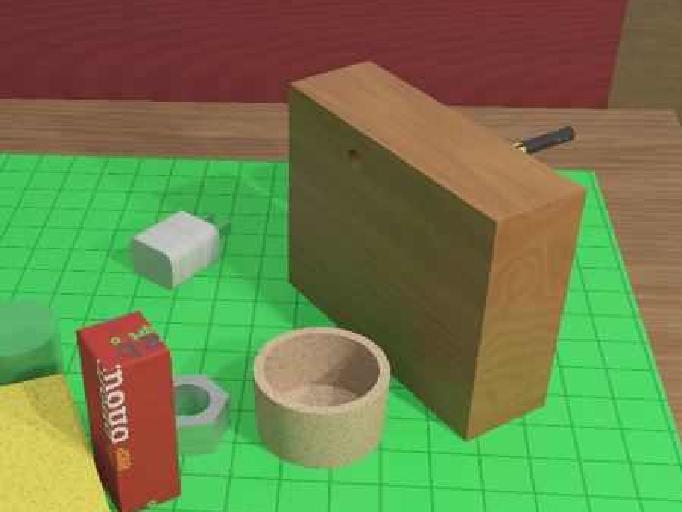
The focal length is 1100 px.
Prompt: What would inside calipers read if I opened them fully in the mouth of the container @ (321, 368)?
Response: around 4.8 centimeters

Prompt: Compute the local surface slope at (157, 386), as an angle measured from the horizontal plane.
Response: around 90 deg

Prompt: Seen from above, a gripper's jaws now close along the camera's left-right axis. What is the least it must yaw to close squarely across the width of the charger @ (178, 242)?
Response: around 36 deg

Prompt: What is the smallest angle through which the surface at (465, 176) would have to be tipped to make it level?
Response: around 0 deg

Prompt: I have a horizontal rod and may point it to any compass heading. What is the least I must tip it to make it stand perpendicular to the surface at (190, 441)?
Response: around 0 deg

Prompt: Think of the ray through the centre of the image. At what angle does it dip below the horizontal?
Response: around 33 deg

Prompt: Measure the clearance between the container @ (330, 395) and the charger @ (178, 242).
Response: around 9.1 centimeters

